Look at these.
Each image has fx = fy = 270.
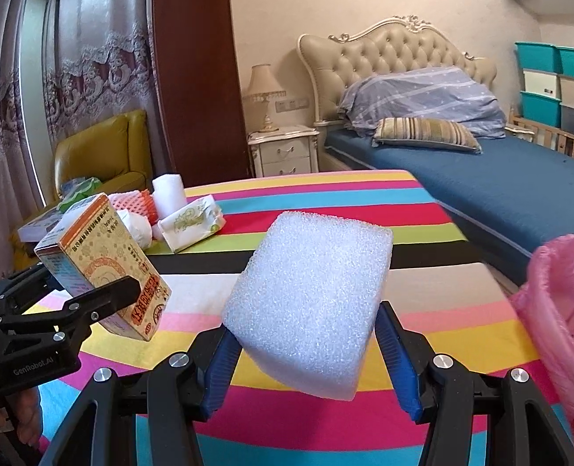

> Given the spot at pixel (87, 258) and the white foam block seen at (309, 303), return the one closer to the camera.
white foam block seen at (309, 303)
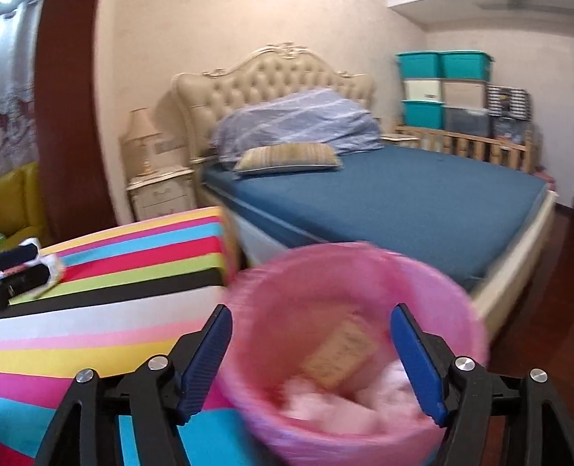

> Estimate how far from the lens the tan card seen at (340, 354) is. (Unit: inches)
11.7
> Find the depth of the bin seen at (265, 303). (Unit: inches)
11.0
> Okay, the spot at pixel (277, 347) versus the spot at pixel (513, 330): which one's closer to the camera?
spot at pixel (277, 347)
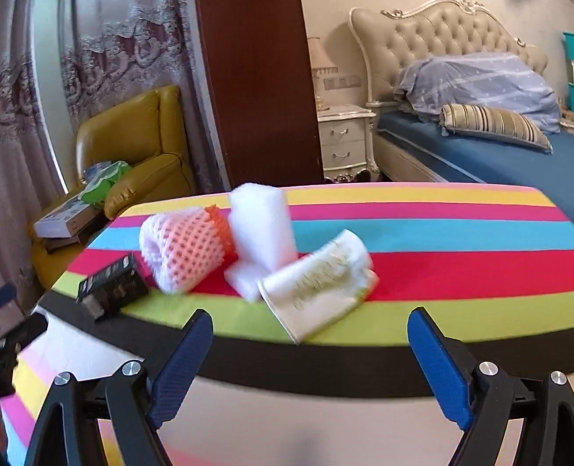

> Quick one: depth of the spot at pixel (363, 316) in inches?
8.0
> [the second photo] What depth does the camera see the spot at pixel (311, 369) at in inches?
11.7
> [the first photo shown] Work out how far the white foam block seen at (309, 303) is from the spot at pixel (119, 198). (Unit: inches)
16.6
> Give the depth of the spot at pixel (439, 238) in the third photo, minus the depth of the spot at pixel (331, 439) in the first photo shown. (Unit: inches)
5.4
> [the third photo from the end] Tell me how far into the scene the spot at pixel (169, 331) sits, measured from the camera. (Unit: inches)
8.9
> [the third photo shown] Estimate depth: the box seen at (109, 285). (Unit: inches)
9.6
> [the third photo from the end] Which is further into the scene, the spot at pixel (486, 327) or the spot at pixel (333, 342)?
spot at pixel (486, 327)
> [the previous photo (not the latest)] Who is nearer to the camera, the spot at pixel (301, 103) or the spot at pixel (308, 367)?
spot at pixel (308, 367)
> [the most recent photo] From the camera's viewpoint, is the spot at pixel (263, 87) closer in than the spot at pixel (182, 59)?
Yes
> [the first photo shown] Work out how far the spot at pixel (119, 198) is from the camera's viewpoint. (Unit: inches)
15.3
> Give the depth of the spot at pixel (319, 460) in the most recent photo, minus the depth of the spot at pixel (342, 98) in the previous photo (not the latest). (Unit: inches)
-73.8
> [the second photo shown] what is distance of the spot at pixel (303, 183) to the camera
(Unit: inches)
47.8
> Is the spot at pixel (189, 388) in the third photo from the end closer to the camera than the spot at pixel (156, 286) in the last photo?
Yes
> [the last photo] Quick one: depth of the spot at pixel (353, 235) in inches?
8.1
